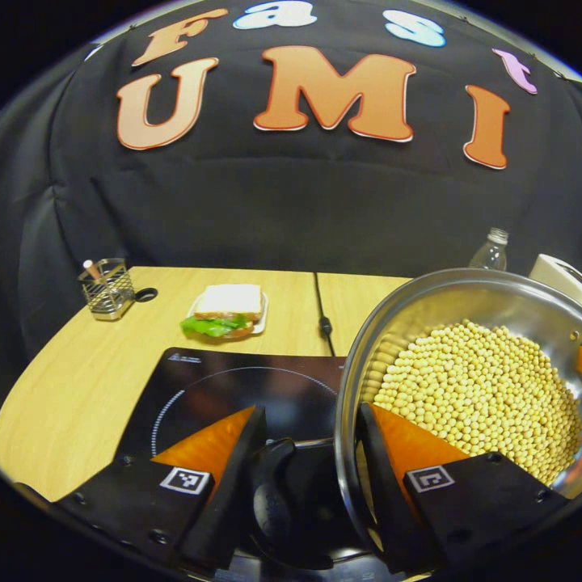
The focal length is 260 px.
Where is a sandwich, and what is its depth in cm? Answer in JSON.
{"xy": [227, 309], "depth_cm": 39.5}
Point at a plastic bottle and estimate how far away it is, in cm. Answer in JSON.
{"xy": [489, 257], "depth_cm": 30.5}
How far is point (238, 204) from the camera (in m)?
0.56
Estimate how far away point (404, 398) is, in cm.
16.5
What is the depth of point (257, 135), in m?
0.45
